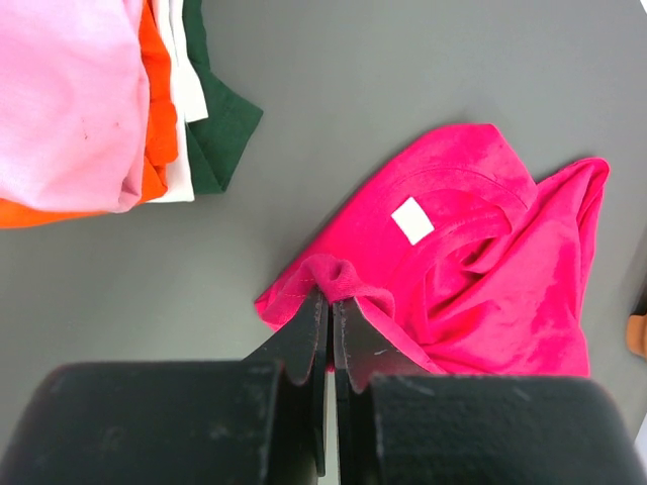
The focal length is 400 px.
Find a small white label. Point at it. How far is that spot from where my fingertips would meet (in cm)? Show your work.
Where the fingertips would meet: pixel (331, 294), depth ≈ 14.9 cm
Small white label: pixel (409, 216), depth ≈ 34.4 cm
Ahead = object depth - fingertip depth = 34.4 - 14.9 = 19.5 cm
Right of the fingertips ≈ 7.0 cm
Down from the fingertips ≈ -4.2 cm
Total distance = √(ahead² + right² + down²) = √(19.5² + 7.0² + (-4.2)²) = 21.1 cm
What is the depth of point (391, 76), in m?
0.325
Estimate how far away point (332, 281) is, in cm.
13.7
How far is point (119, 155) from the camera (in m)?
0.168
